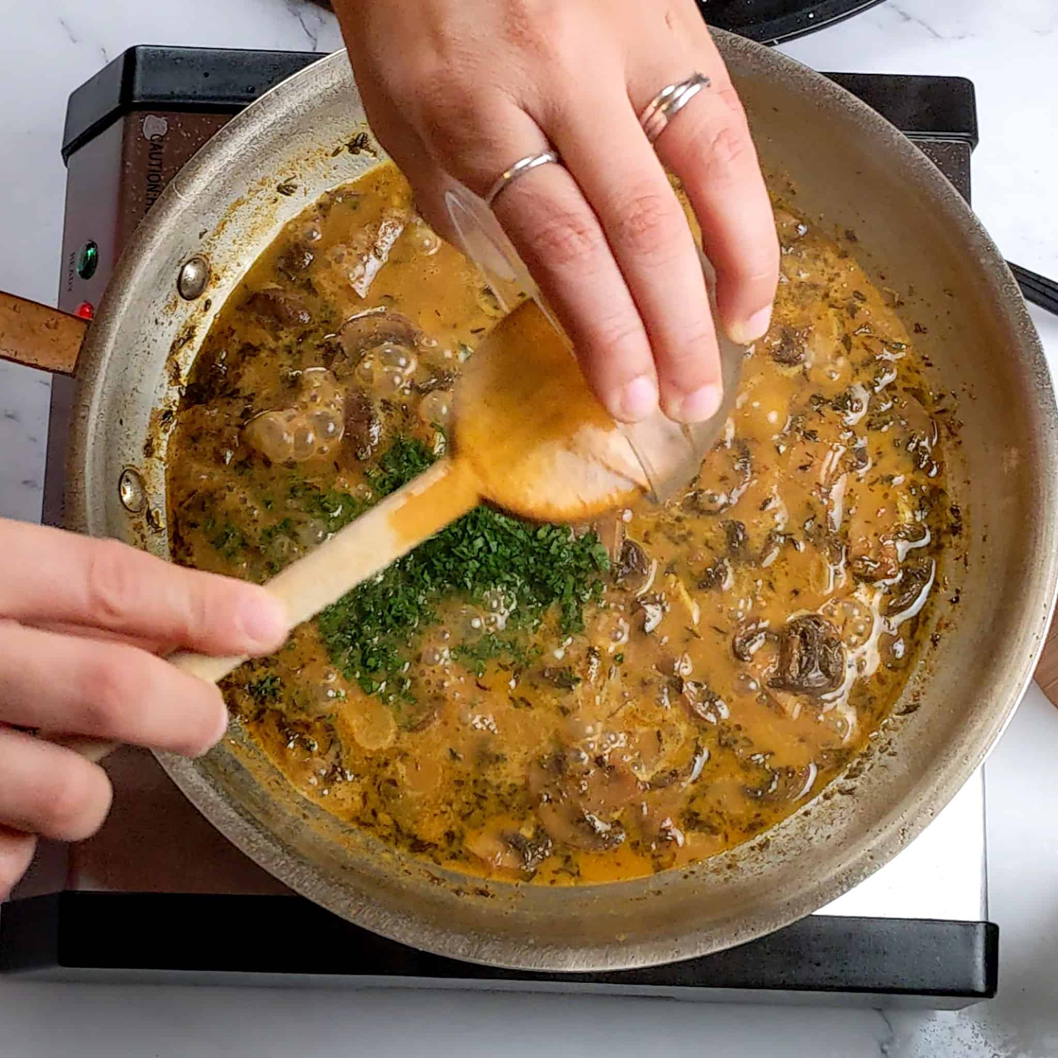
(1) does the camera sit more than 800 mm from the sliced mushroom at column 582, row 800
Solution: no
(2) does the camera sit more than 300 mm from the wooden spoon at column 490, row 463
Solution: yes
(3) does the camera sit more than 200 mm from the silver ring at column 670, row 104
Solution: yes
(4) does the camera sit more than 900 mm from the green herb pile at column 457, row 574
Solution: no
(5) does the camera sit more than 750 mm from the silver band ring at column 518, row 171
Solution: no
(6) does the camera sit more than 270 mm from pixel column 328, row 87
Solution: yes
